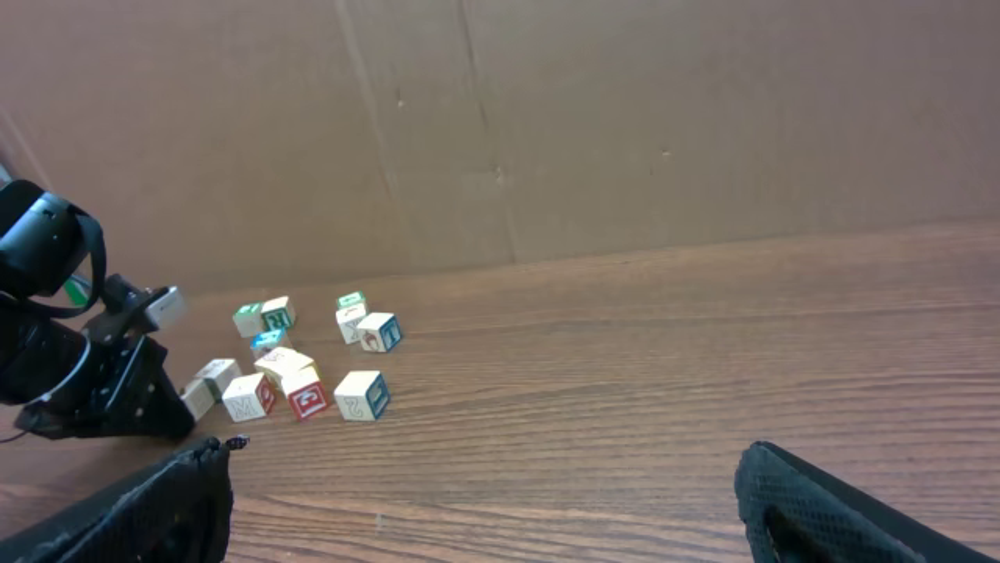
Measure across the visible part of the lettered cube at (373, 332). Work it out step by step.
Physical span ≈ 4.2 cm
Edge pixels: (358, 332), (400, 332)
Span in pixels = 400 - 358 = 42 px
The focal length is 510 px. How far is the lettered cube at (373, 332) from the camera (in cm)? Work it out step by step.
Distance from the camera = focal length × physical span / span in pixels = 510 × 4.2 / 42 = 51.0 cm
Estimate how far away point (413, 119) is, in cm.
60.7
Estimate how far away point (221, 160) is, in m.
0.71
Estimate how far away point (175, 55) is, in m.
0.65
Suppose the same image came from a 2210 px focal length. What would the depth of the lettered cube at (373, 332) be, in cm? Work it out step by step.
Distance from the camera = focal length × physical span / span in pixels = 2210 × 4.2 / 42 = 221.0 cm
